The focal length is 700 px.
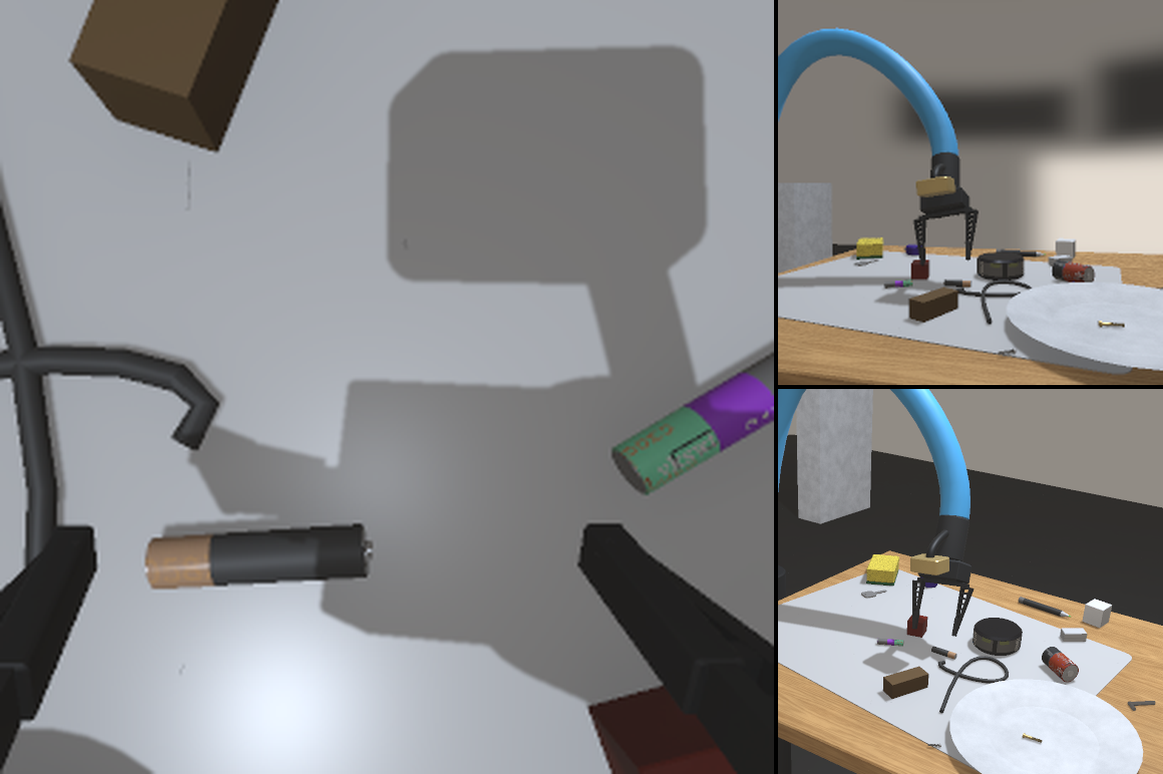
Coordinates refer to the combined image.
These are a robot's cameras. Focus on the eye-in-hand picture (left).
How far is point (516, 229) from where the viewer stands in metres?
0.151

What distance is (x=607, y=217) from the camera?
15.1cm

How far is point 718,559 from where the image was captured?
0.144 meters

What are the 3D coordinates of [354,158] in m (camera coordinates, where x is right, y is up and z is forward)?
(-0.008, 0.050, 0.153)

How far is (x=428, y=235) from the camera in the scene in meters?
0.151

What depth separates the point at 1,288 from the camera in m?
0.144

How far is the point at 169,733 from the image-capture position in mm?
139

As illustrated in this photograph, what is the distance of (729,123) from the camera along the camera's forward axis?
6.04 inches

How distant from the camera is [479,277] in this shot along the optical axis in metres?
0.150

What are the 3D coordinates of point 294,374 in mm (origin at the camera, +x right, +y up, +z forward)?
(-20, 3, 148)

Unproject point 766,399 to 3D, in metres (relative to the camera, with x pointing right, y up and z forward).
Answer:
(0.067, -0.002, 0.137)

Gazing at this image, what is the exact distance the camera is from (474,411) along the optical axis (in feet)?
0.482
